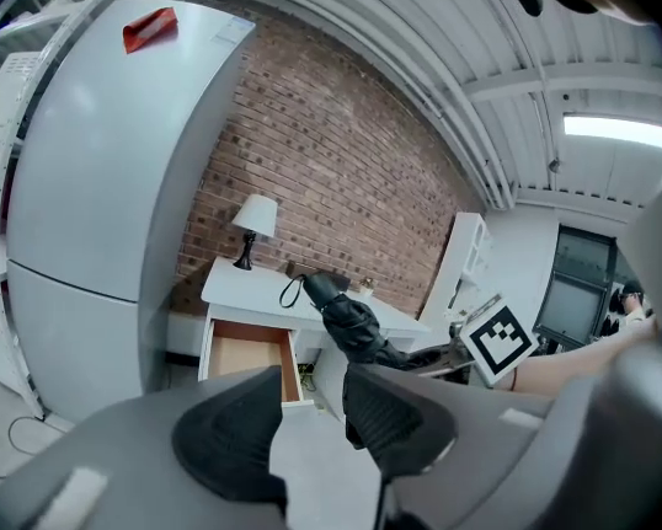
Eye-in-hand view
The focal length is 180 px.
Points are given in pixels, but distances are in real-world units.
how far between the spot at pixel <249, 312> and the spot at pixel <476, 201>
around 125.3 inches
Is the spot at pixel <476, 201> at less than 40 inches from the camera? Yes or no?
no
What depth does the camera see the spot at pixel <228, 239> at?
around 36.8 inches
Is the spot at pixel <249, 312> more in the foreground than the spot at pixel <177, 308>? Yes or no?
yes
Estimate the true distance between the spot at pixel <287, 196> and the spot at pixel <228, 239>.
around 16.6 inches
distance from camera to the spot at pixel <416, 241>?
around 68.4 inches
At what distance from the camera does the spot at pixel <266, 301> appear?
around 23.0 inches
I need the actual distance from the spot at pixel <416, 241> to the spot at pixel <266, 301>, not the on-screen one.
around 62.9 inches
